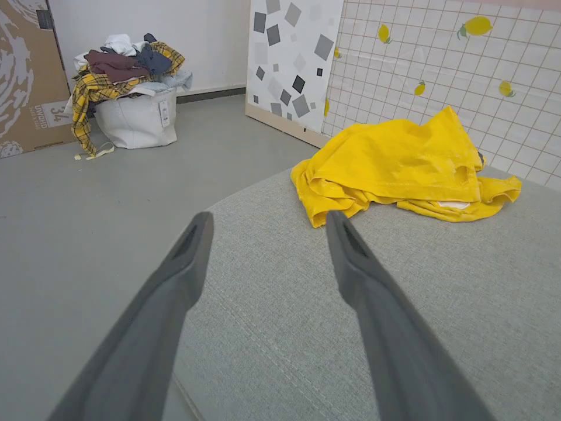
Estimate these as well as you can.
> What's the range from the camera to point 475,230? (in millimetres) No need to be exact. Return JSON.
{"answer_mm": 323}
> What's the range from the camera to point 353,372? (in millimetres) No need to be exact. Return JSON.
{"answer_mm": 213}
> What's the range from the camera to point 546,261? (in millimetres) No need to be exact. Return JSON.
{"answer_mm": 291}
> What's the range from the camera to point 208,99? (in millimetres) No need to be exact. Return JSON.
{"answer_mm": 1903}
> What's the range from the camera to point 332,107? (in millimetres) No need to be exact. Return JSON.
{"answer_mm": 1227}
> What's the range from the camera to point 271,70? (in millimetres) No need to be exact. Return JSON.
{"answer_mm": 1369}
